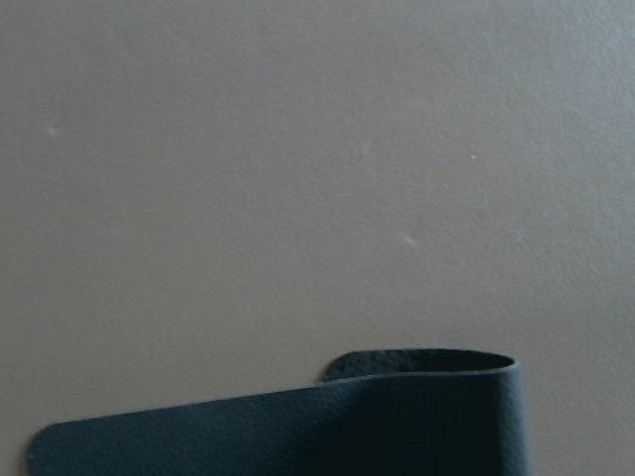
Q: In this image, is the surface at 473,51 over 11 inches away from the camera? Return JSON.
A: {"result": false}
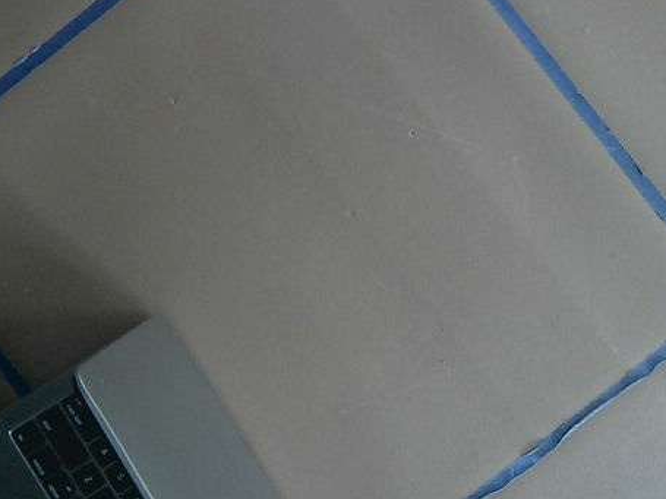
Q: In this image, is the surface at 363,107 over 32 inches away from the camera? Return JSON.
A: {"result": false}
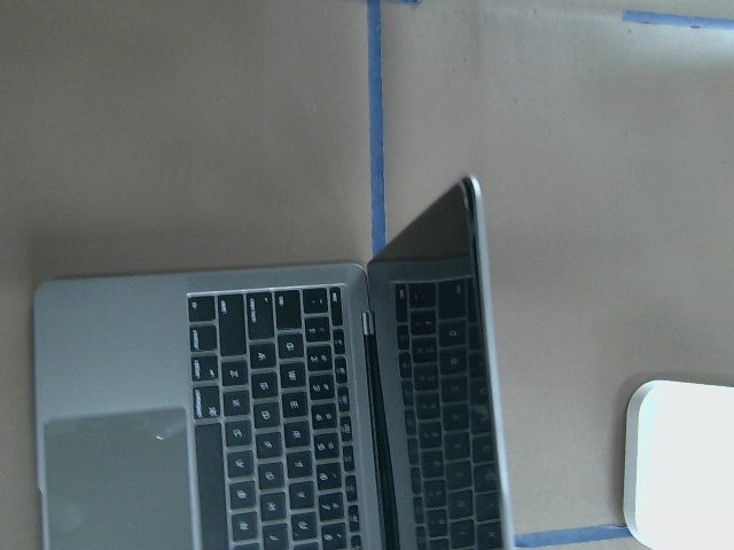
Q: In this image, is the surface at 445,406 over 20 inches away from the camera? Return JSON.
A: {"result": false}
